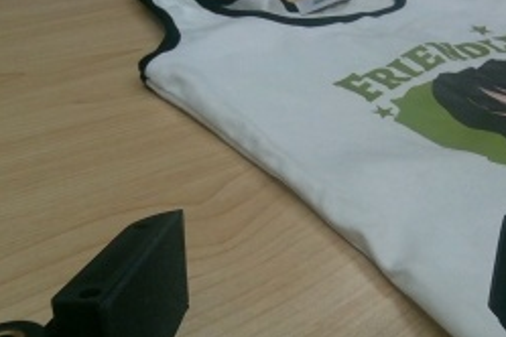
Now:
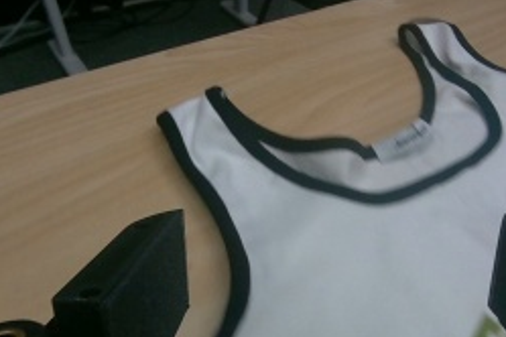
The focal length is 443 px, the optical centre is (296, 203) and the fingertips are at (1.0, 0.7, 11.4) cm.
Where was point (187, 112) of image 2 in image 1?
out of view
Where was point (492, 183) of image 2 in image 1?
[388, 25]
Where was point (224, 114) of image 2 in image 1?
out of view
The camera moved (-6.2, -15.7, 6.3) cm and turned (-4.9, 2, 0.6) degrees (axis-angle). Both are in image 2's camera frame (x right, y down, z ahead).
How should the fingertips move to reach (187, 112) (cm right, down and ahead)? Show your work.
In image 1: out of view, so can't triangulate
Depth by eye: about 27.8 cm
Right of the camera = (x - centre x) * depth / focal length = (187 - 296) * 27.8 / 443 = -6.8 cm
Down from the camera = (y - centre y) * depth / focal length = (112 - 203) * 27.8 / 443 = -5.7 cm
From the fingertips = (right, down, depth) - fingertips = (-6.8, -5.7, 27.8) - (1.0, 0.7, 11.4) = (-7.8, -6.4, 16.4) cm
Between the fingers? no
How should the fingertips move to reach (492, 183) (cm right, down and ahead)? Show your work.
In image 1: (388, 25)
Lens distortion: small
With the camera's turn undone = (388, 25) rotated by (4.9, -2, -0.6) degrees = (373, -20)
Shift in y = -20 - 183 = -203 px
Pixels from centre = -20 - 203 = -223 px
Depth = (focal length * move down - pixels from centre * move ahead) / shift = (443 * (-15.7) - (-223) * 6.3) / (-203) = (-6955.1 - (-1404.9)) / (-203) = -5550.2 / (-203) = 27.3 cm
Right of the camera = (x - centre x) * depth / focal length = (492 - 296) * 27.3 / 443 = 12.1 cm
Down from the camera = (y - centre y) * depth / focal length = (183 - 203) * 27.3 / 443 = -1.2 cm
From the fingertips = (right, down, depth) - fingertips = (12.1, -1.2, 27.3) - (1.0, 0.7, 11.4) = (11.1, -1.9, 15.9) cm
Between the fingers? no
